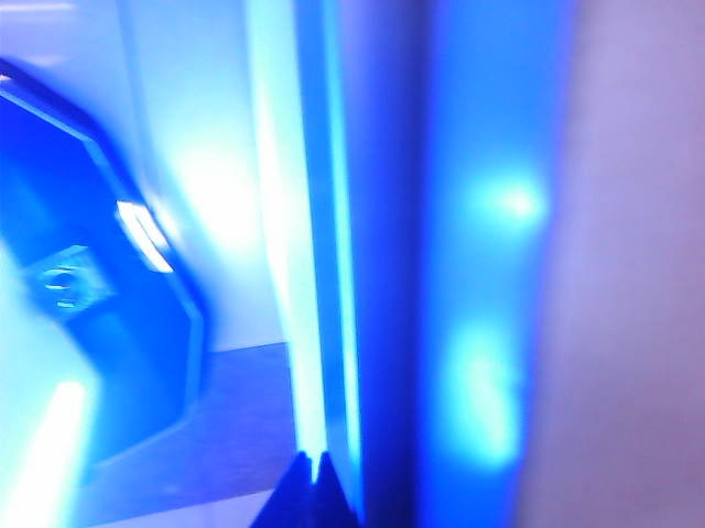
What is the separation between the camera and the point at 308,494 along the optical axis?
8.3 centimetres
